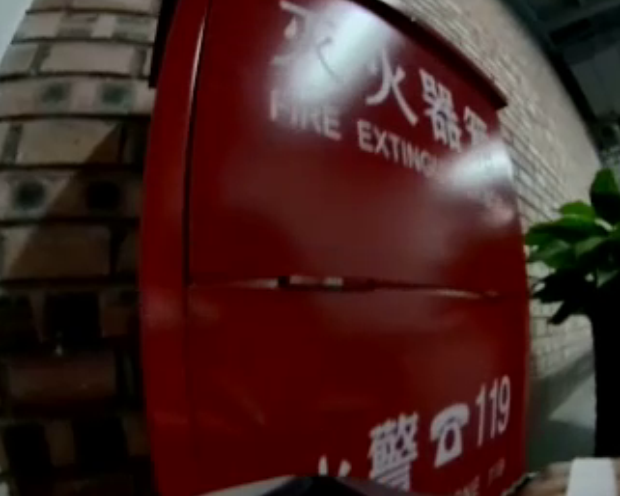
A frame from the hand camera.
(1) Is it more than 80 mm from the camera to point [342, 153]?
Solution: yes
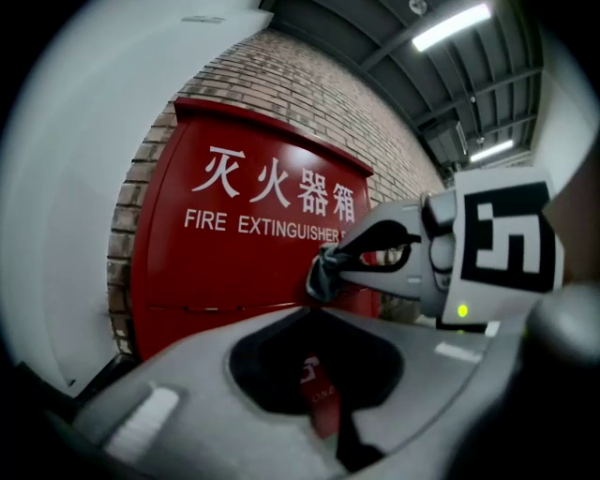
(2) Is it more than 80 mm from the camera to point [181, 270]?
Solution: yes
